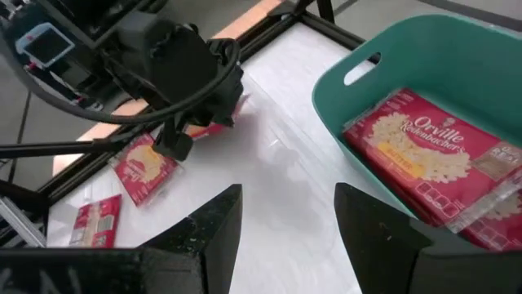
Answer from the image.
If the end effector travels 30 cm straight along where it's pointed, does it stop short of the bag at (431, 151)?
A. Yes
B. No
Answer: B
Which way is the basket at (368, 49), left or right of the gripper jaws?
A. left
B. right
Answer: B
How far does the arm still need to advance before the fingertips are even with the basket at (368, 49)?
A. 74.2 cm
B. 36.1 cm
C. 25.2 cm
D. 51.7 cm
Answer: C
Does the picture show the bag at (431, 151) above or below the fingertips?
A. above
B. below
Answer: A
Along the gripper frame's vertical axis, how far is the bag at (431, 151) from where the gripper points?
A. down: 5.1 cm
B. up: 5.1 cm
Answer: A
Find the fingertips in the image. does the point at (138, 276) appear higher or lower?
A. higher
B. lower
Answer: B
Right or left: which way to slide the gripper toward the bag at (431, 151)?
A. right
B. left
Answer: A
